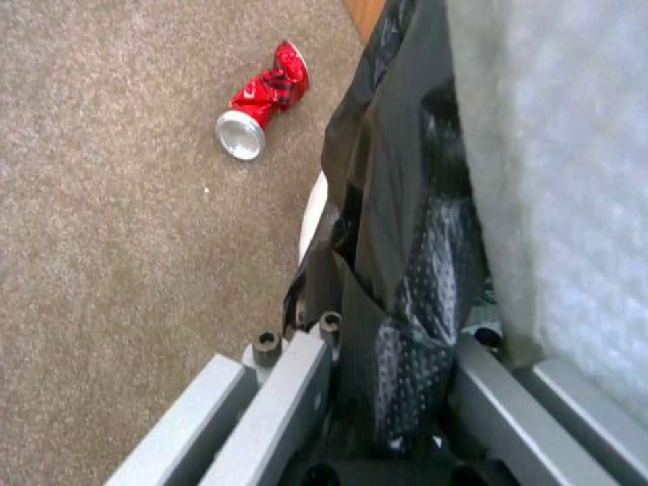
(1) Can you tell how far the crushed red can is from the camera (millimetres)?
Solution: 355
